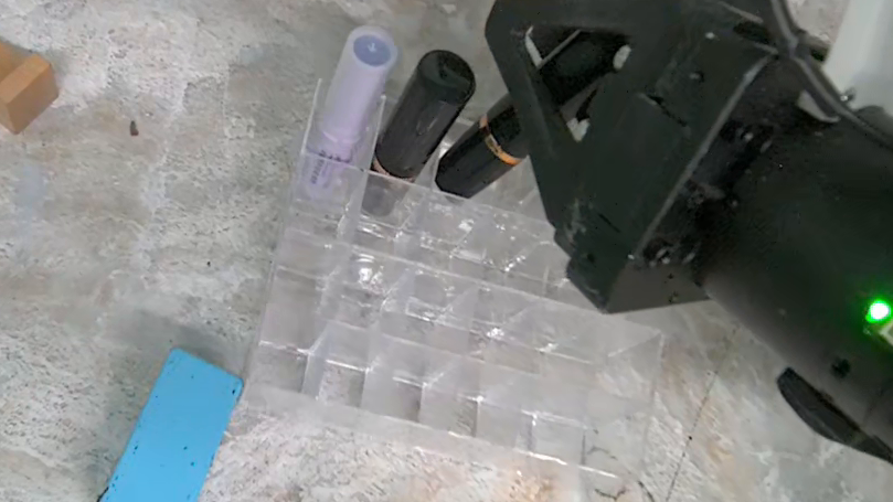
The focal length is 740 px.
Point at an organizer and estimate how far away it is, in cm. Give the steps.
Location: (436, 343)
Edge pixels: (277, 243), (659, 335)
Span in the image = sqrt((659 - 277)^2 + (335 - 243)^2) = 393 px
Physical span ≈ 17.6 cm
Distance from the camera = focal length * physical span / span in the image = 740 * 17.6 / 393 = 33.1 cm
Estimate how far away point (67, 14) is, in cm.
33.9
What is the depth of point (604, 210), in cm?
19.0
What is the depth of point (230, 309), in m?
0.299
